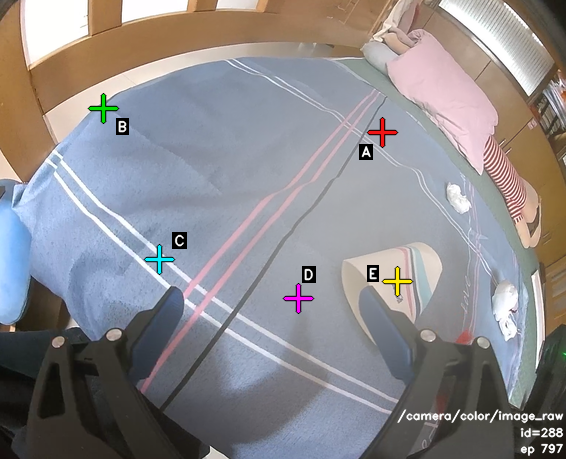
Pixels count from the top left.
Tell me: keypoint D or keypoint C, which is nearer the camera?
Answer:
keypoint C
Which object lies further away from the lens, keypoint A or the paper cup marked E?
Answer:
keypoint A
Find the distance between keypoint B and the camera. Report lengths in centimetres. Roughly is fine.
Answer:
18 cm
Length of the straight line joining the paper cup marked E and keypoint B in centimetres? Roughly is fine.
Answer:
36 cm
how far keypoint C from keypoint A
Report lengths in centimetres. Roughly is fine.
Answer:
38 cm
